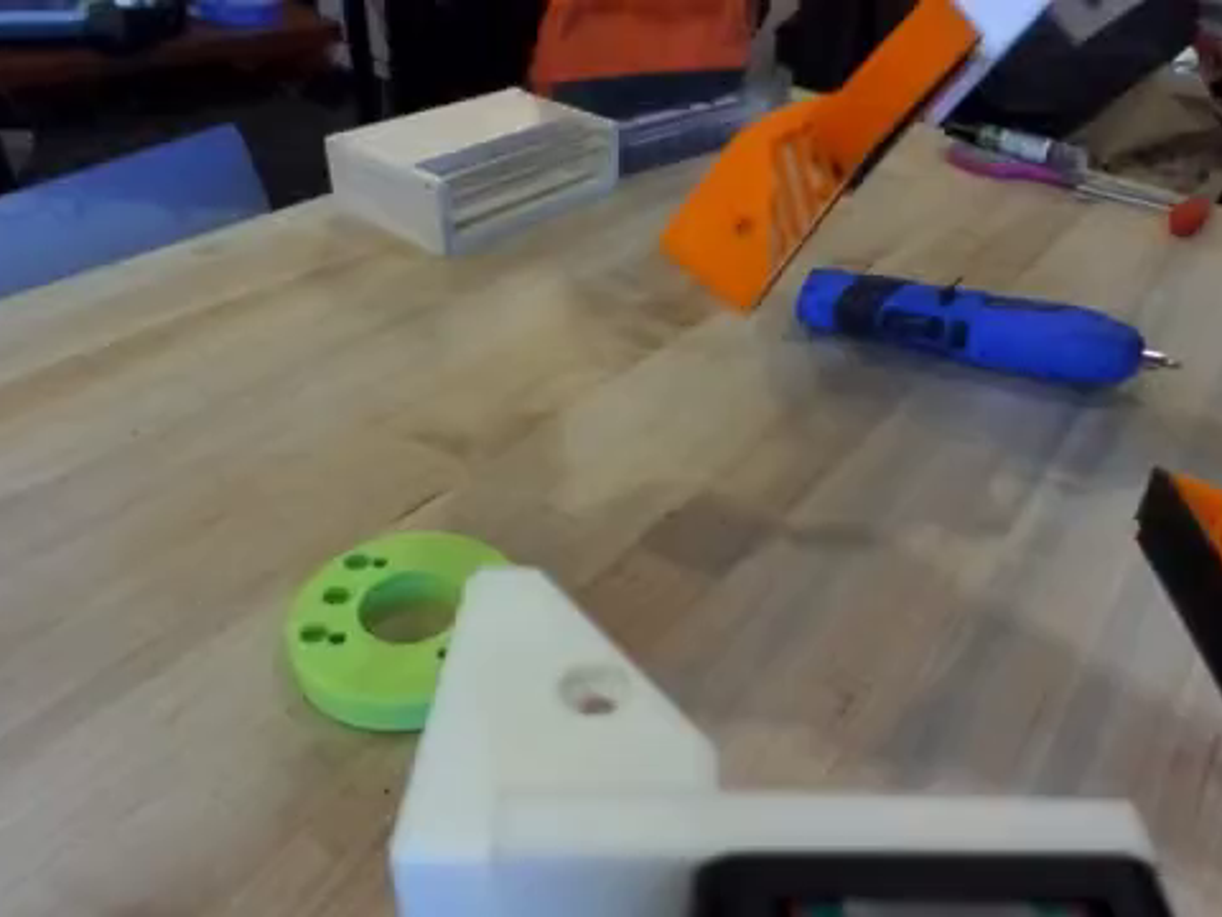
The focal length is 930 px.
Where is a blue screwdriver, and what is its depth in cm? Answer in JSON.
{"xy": [976, 324], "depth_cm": 54.2}
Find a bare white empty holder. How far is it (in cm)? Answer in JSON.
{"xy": [472, 174], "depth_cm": 62.6}
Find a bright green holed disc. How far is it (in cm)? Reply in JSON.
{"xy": [390, 625], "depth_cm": 36.2}
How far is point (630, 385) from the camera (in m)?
0.517
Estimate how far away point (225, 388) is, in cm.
48.4
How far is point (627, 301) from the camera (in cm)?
59.5
